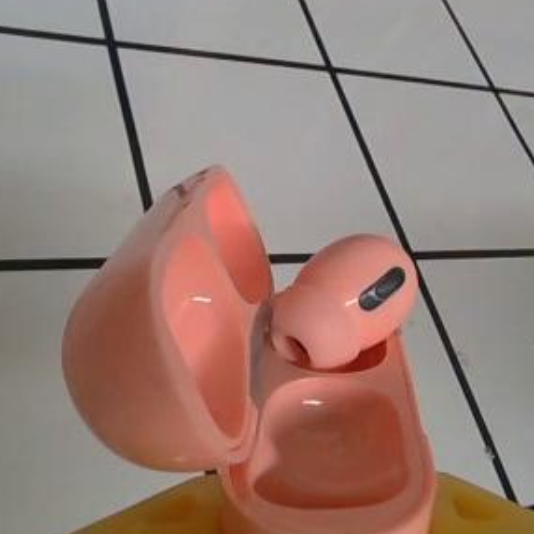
Which way, left or right, should you tell someone standing behind the camera and facing the same way to turn so the lid at pixel [165, 329] is straight ahead? Left.
Would the lid at pixel [165, 329] lead if the lid at pixel [165, 329] and the coral-pink earbud at pixel [351, 294] got reeled in toward the camera together? Yes.
In the camera image, which way does the gripper travel when it goes straight from the coral-pink earbud at pixel [351, 294] over to the lid at pixel [165, 329]: right or left? Left.
To bring the camera into contact with one of the coral-pink earbud at pixel [351, 294] or the lid at pixel [165, 329], which needs less travel? The lid.
